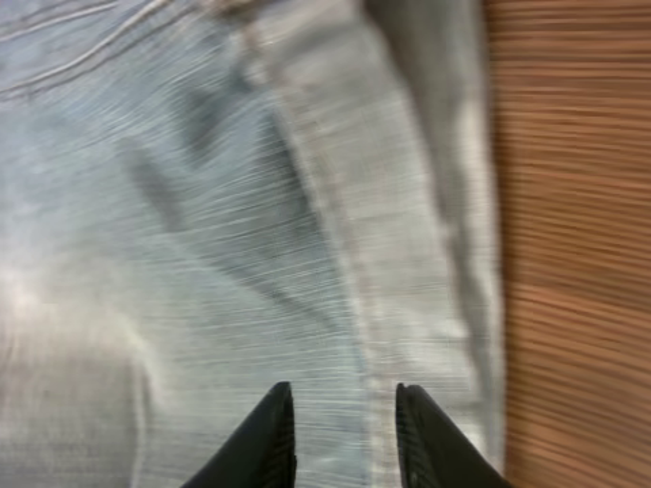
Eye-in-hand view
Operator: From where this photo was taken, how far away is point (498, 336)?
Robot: 11.8 centimeters
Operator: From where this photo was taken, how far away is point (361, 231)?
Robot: 13.6 centimeters
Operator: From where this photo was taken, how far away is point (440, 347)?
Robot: 12.5 centimeters
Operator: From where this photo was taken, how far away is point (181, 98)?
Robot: 16.5 centimeters
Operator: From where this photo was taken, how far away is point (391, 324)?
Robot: 13.2 centimeters
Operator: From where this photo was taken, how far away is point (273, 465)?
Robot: 6.9 centimeters
